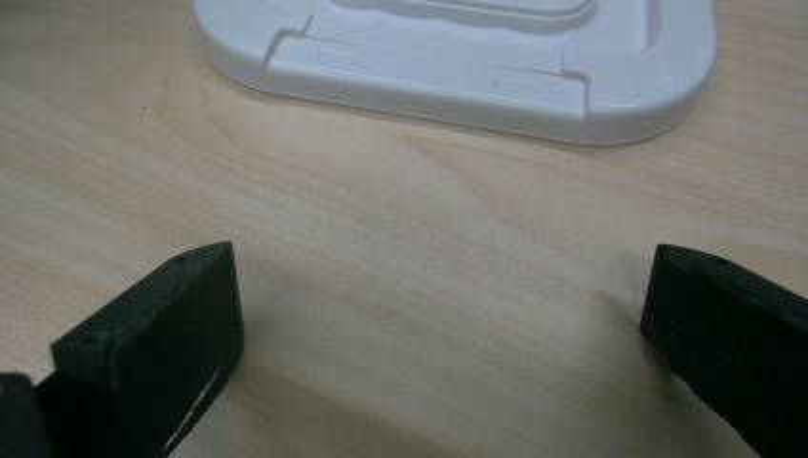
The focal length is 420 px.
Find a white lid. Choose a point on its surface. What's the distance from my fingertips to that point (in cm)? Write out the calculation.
Where the fingertips would meet: at (436, 253), depth ≈ 11.2 cm
White lid: at (582, 71), depth ≈ 11.8 cm
Ahead = object depth - fingertip depth = 11.8 - 11.2 = 0.6 cm
Right of the fingertips ≈ 4.2 cm
Down from the fingertips ≈ -5.1 cm
Distance = √(ahead² + right² + down²) = √(0.6² + 4.2² + (-5.1)²) = 6.6 cm
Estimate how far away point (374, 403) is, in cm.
8.9
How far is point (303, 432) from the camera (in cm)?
8.7
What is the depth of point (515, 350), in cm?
9.4
